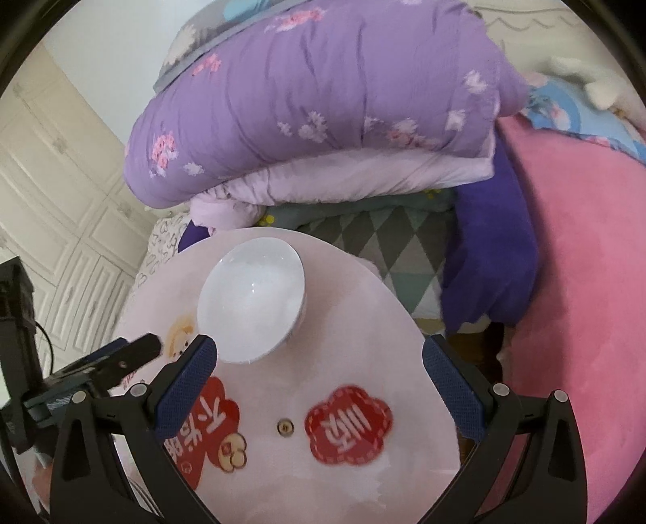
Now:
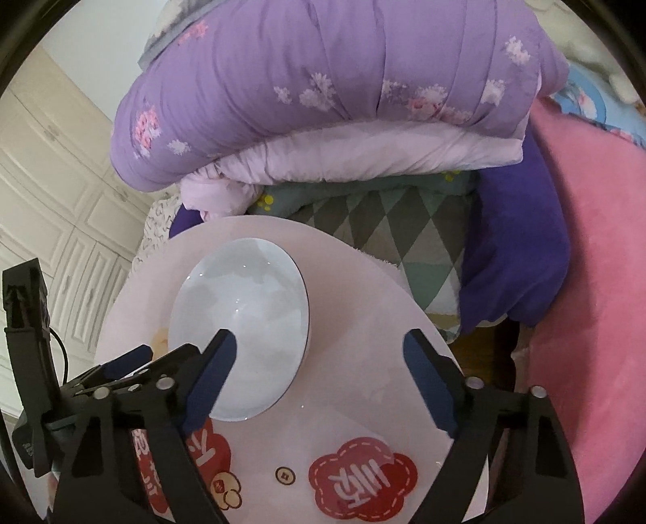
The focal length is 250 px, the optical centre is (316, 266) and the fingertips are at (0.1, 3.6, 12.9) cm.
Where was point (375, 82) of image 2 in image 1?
[359, 118]
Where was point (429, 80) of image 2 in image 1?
[402, 114]
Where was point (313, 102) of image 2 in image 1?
[309, 135]
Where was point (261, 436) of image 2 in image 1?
[266, 395]
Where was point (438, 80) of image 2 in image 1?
[409, 115]
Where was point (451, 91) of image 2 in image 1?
[421, 123]
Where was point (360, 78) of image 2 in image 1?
[347, 115]
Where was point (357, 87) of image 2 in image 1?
[344, 122]
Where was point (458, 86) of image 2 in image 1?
[426, 118]
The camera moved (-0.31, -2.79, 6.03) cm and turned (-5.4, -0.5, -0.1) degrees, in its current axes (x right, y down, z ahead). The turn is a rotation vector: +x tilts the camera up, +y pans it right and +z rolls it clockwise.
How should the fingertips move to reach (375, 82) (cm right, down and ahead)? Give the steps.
Match in image 1: (359, 118)
Lens distortion: too large to triangulate
Depth by eye ≈ 20.6 cm
Right of the camera ≈ 6.2 cm
Down from the camera ≈ -19.6 cm
Offset = (right, down, depth) - fingertips = (6.2, -19.6, 20.6) - (0.1, 3.6, 12.9) = (6.1, -23.2, 7.7) cm
Between the fingers? no
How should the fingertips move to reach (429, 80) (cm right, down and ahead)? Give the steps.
Match in image 1: (402, 114)
Lens distortion: too large to triangulate
Depth by eye ≈ 18.0 cm
Right of the camera ≈ 11.4 cm
Down from the camera ≈ -18.9 cm
Offset = (right, down, depth) - fingertips = (11.4, -18.9, 18.0) - (0.1, 3.6, 12.9) = (11.3, -22.5, 5.1) cm
Between the fingers? no
